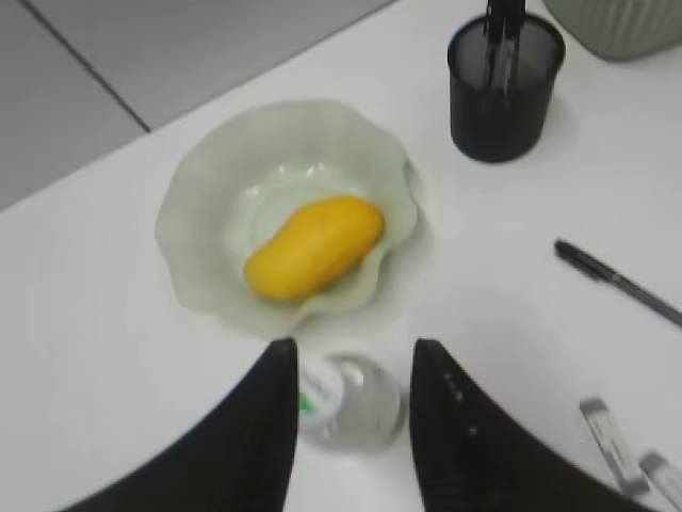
I need to know which is nearer the camera, the bottle located at (352, 399) or the point at (70, 84).
Answer:
The nearer one is the bottle located at (352, 399).
How far apart are the bottle located at (352, 399) and the point at (357, 390) in real space, point to point?
Answer:
My estimate is 7 millimeters.
What's the camera's distance to the point at (278, 449)?
Answer:
Somewhere near 96 millimeters.
How far does the camera sit from the point at (160, 166)?
Answer:
Approximately 531 millimeters.
Where along the depth axis is the point at (224, 210), counting from the camera?
Answer:
I'd say 475 millimeters.
Which has the larger distance to the camera, the point at (301, 221) or the point at (357, 390)?
Answer:
I think the point at (301, 221).
